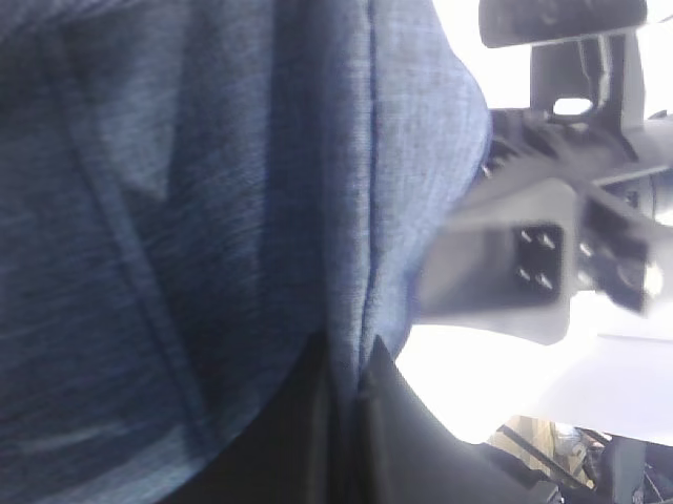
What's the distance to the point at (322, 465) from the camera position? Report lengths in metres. 0.077
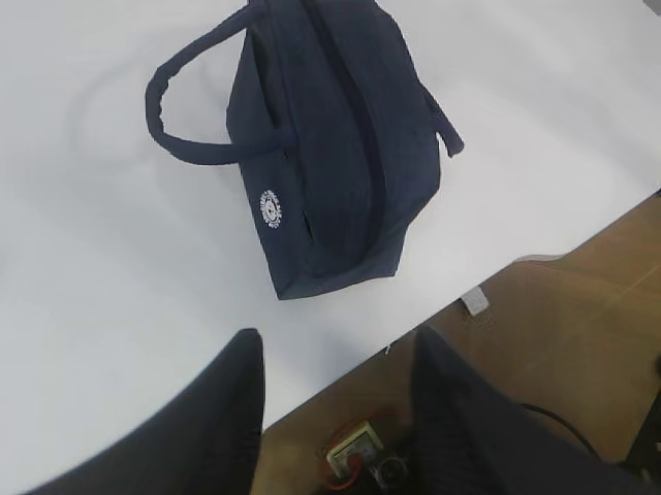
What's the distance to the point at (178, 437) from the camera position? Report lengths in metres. 0.075
